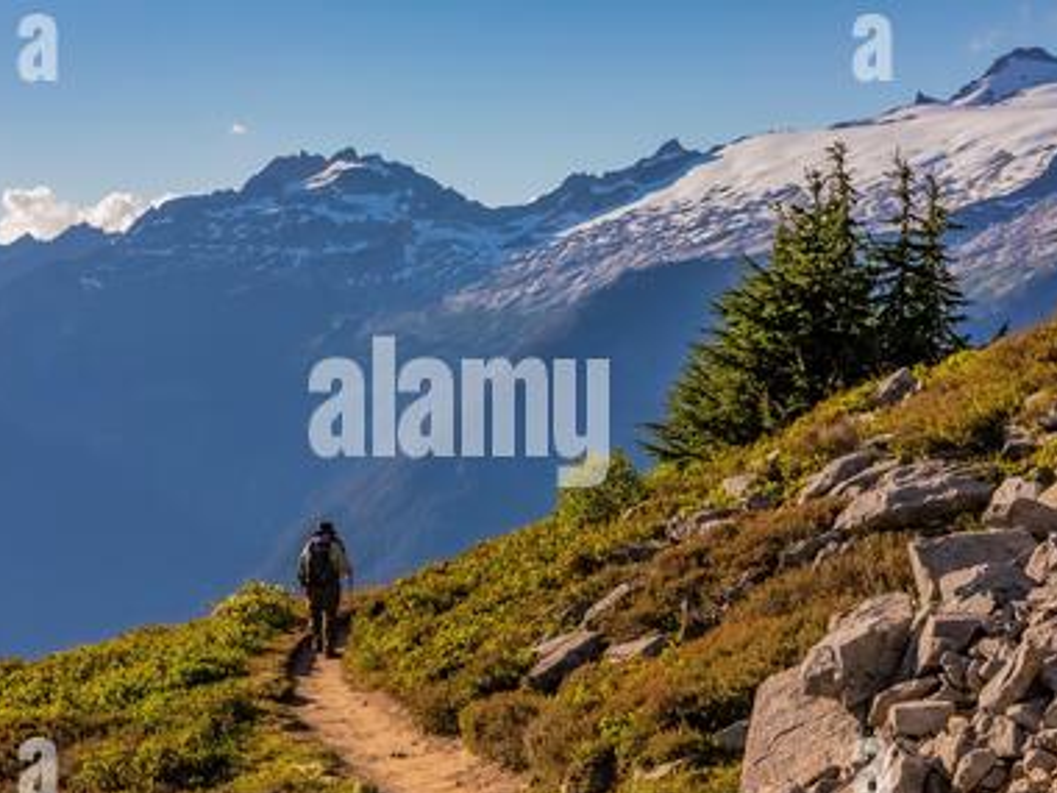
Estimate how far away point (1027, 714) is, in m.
12.820
